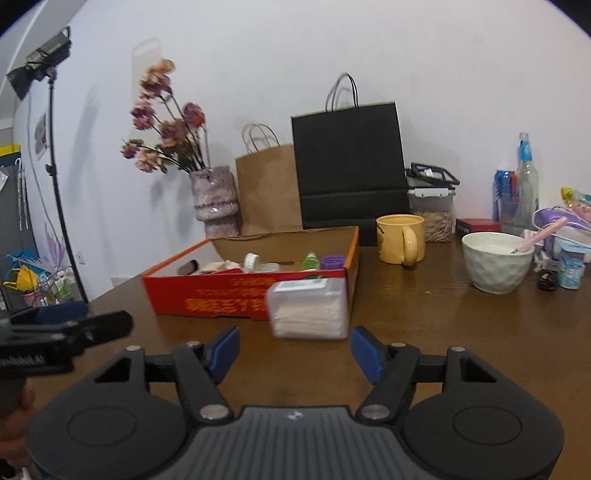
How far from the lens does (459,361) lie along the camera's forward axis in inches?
2.95

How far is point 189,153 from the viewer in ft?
2.229

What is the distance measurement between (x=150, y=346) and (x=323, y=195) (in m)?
0.480

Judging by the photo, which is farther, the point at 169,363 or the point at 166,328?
the point at 166,328

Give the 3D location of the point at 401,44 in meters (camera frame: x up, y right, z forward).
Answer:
(0.576, 0.272, 0.498)

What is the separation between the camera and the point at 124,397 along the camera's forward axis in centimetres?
5.4

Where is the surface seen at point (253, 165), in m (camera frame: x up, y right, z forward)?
(0.281, -0.118, 0.720)

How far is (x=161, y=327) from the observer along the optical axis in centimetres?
37.5

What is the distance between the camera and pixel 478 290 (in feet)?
1.117

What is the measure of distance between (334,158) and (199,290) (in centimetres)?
41.3

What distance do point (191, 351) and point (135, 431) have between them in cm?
4.5

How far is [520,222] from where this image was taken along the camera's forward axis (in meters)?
0.445

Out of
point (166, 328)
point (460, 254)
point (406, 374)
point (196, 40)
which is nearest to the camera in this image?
point (406, 374)

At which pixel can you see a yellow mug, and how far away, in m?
(401, 238), 0.460 m

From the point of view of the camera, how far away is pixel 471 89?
48.0 centimetres

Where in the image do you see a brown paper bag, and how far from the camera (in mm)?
(268, 188), 710 mm

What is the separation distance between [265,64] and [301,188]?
0.416 metres

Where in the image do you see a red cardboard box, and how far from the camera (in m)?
[207,295], 0.367 m

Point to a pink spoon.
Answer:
[543, 234]

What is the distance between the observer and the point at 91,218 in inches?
47.08

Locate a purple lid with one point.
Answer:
(332, 263)

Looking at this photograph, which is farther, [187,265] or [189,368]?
[187,265]

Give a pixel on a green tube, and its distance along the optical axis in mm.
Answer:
(311,261), 477 mm
